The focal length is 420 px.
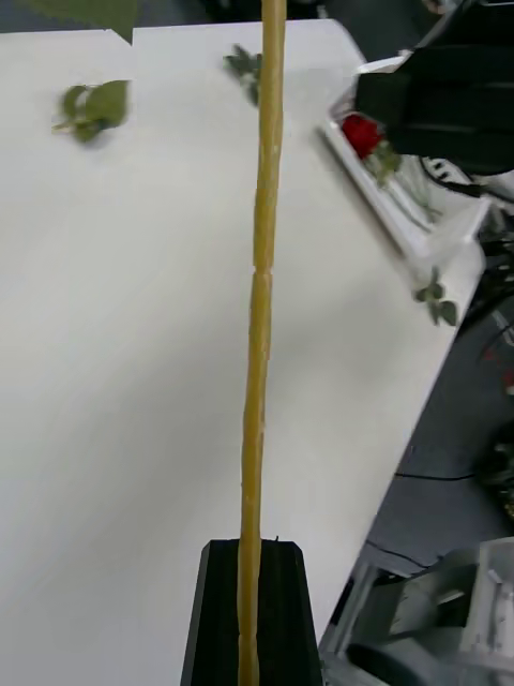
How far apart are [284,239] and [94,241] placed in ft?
0.945

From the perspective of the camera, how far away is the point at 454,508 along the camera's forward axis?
1952 mm

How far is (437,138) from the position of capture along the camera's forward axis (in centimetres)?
28.9

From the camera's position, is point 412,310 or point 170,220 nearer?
point 170,220

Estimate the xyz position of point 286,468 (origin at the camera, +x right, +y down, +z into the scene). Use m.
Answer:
(0.038, 0.149, 0.497)

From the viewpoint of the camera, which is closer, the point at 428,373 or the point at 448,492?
the point at 428,373

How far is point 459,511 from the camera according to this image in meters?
1.971

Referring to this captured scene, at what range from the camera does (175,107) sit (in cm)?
57.2

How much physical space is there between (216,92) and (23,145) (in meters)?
0.335

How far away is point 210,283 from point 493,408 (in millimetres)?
2498

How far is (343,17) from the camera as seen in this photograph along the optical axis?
2866 mm

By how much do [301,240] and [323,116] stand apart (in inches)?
10.84

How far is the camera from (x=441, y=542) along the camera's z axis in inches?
71.84

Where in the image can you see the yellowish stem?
[258, 322]

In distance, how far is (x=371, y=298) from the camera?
72.1cm

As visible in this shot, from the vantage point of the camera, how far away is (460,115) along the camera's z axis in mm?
274

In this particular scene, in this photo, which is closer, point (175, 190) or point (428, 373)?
point (175, 190)

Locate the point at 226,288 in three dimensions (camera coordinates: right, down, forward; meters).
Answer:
(-0.035, -0.068, 0.528)
